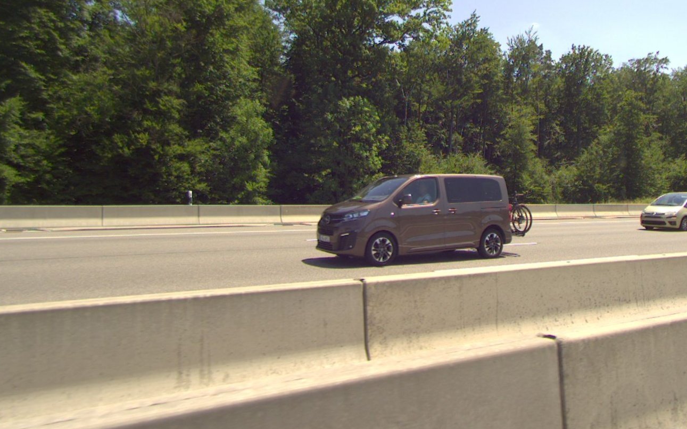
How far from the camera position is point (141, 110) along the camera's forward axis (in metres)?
37.9

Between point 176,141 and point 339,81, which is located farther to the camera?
point 339,81

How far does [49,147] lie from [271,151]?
1814 cm

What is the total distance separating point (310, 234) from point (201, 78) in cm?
3398

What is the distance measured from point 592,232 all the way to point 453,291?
51.3ft

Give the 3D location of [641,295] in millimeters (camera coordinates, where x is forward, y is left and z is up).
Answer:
(5225, -3088, -812)

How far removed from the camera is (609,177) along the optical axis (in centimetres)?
7218

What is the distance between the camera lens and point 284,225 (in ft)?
66.5

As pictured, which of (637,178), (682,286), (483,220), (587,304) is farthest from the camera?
(637,178)

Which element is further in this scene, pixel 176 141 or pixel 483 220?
pixel 176 141

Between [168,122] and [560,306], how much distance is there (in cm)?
3679

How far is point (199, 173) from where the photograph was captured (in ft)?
135

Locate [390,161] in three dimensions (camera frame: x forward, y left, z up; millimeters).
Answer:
(51820, -4749, 5052)

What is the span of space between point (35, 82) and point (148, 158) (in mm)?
9544

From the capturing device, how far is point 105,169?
131ft

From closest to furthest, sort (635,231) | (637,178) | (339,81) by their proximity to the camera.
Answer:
(635,231)
(339,81)
(637,178)

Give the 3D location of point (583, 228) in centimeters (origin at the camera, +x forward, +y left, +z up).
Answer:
(1938, -919, -53)

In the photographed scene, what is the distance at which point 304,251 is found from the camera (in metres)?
12.4

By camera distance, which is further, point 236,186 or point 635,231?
point 236,186

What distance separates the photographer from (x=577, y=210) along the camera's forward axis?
1321cm

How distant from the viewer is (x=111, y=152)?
3724 cm

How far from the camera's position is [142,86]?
37761 millimetres

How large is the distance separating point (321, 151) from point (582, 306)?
40.9m
